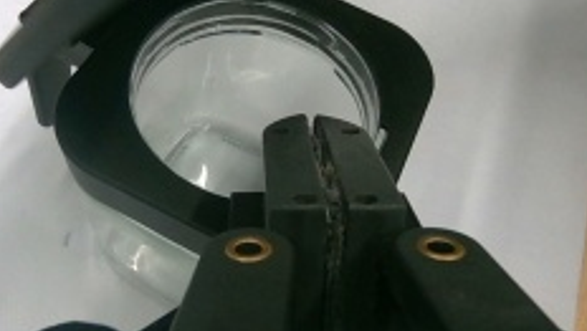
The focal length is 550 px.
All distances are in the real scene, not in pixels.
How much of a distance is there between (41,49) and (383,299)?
0.10 metres

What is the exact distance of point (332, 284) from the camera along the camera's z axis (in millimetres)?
85

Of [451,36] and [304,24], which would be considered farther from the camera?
[451,36]

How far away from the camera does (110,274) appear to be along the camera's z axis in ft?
0.59

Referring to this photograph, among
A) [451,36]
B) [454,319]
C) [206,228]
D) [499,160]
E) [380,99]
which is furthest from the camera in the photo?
[451,36]

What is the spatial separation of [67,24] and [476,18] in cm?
20.9

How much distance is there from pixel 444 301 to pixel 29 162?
17.1cm

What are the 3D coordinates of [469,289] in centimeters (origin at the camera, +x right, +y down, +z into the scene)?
(2.1, 1.5, 6.7)

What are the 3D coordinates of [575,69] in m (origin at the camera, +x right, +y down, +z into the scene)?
(0.133, -0.046, 0.265)

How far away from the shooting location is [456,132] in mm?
234

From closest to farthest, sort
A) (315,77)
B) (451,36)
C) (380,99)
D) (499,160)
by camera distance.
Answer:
(380,99), (315,77), (499,160), (451,36)

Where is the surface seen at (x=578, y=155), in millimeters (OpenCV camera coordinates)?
(122, -4, 239)

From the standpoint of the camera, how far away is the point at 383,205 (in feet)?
0.26

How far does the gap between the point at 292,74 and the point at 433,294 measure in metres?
0.10

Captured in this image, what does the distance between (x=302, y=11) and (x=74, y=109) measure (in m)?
0.06

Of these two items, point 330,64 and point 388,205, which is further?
point 330,64

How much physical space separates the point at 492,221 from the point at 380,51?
10.6cm

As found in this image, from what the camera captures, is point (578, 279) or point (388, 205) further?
point (578, 279)

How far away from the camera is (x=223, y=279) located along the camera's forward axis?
0.07 m

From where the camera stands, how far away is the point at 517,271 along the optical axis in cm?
20.7

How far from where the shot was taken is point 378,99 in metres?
0.13

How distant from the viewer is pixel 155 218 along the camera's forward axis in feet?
0.37

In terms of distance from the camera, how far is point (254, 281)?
6.9 cm
